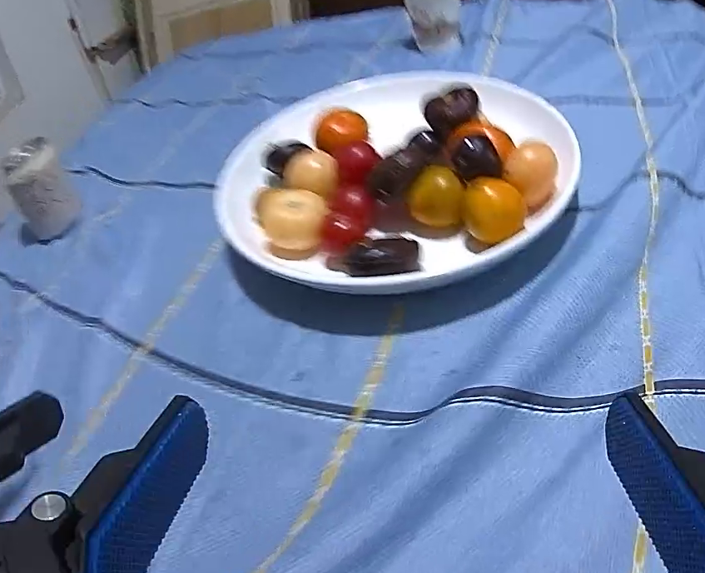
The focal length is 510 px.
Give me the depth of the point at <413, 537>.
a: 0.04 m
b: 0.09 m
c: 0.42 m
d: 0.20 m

d: 0.20 m

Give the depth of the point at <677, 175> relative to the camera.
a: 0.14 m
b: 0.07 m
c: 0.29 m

c: 0.29 m

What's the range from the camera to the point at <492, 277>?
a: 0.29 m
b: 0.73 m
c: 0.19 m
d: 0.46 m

a: 0.29 m

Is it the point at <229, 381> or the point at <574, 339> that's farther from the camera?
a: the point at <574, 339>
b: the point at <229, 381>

b: the point at <229, 381>

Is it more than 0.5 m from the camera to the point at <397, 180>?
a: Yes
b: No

b: No

